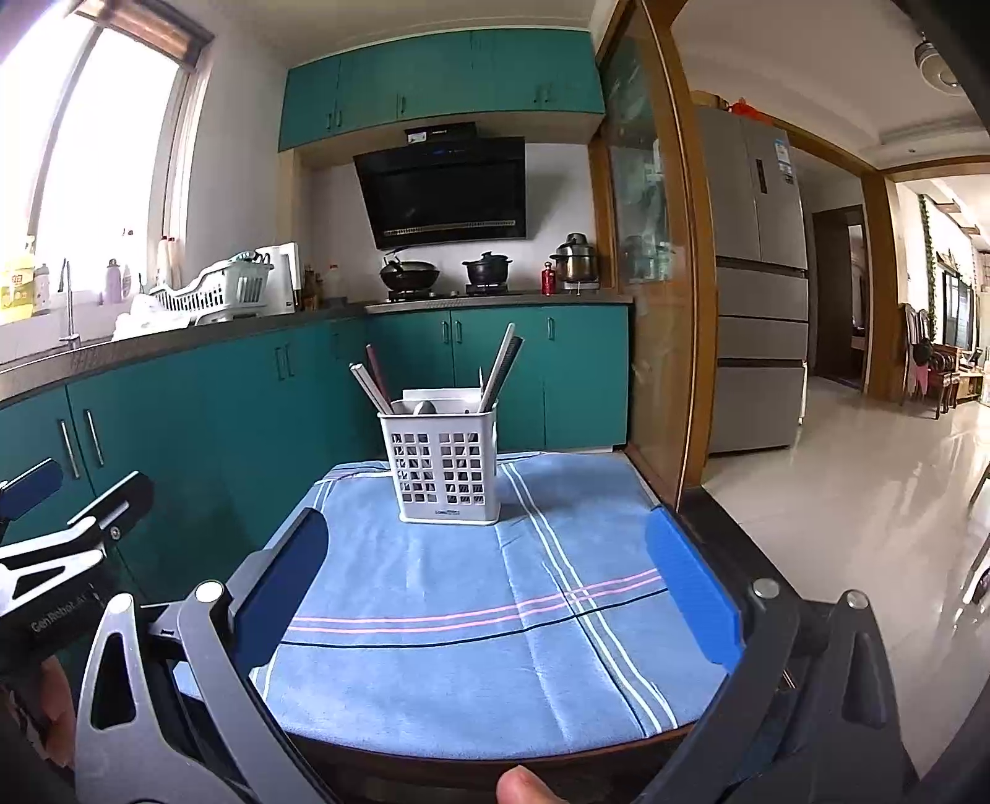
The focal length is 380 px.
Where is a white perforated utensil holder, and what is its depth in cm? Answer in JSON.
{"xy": [441, 456], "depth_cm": 46.8}
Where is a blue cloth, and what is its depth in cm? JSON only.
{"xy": [538, 632], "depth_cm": 30.4}
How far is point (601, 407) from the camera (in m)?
1.832
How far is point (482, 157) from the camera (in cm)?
166.6
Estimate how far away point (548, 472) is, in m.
0.610
